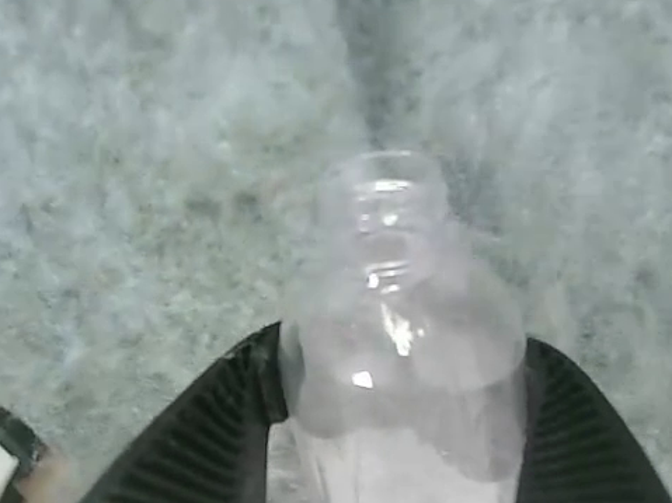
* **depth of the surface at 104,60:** 11.7 cm
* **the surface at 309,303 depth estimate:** 12.6 cm
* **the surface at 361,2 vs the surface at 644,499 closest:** The surface at 644,499
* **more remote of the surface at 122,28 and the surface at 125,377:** The surface at 125,377
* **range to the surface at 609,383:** 13.2 cm
